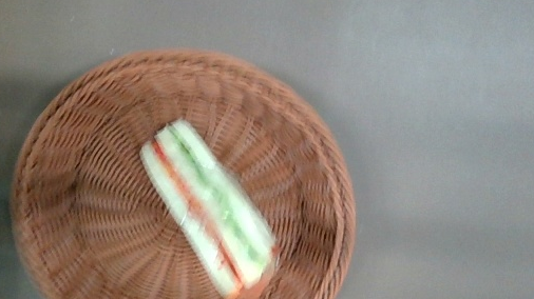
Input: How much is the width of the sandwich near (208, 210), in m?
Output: Roughly 0.055 meters.
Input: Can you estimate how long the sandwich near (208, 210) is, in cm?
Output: Roughly 14.8 centimeters.
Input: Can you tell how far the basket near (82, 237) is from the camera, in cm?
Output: Roughly 40.1 centimeters.
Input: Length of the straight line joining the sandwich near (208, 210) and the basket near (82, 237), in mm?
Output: Roughly 167 millimeters.
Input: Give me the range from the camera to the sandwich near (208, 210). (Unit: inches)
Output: Roughly 11.6 inches.
